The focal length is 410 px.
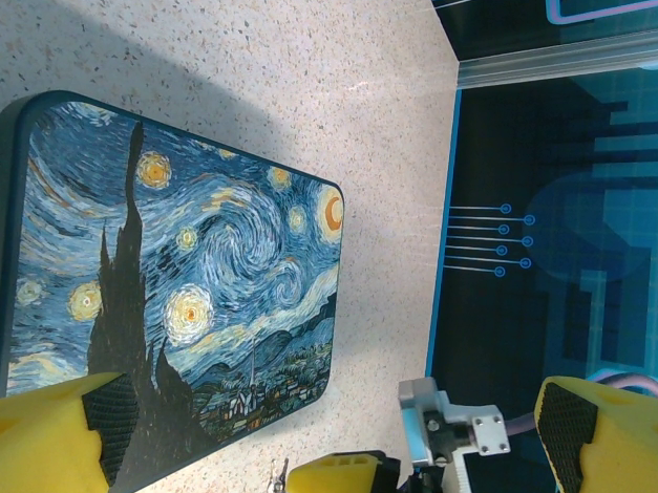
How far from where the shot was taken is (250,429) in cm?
19.0

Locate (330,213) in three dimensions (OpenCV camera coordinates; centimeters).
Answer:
(0.1, -1.9, 23.7)

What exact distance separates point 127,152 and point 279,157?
190 millimetres

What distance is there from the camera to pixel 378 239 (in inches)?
18.84

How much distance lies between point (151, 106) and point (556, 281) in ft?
2.164

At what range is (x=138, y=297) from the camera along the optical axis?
135 millimetres

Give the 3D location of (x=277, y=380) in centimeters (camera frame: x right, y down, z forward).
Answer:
(-2.6, 6.7, 20.5)

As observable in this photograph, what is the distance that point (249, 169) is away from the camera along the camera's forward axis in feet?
0.578

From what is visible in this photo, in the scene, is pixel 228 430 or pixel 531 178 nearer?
pixel 228 430

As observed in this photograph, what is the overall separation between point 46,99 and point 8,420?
0.082m

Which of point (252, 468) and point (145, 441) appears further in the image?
point (252, 468)

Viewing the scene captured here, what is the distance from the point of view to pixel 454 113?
757 millimetres

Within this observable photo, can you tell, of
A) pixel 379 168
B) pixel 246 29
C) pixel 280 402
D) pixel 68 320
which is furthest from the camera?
pixel 379 168

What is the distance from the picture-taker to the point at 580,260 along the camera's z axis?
2.133 ft

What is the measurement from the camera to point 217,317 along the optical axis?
167 millimetres

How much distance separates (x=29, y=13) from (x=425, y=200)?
20.86 inches

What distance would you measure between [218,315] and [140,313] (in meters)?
0.036

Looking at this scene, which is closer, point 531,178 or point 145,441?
point 145,441

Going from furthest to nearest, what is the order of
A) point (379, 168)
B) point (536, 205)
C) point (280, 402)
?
point (536, 205) → point (379, 168) → point (280, 402)

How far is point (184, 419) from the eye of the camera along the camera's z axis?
0.156 meters

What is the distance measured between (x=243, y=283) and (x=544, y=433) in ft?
0.412

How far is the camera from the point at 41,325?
11.1cm

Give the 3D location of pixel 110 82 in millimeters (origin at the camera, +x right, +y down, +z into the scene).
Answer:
(-106, -80, 197)
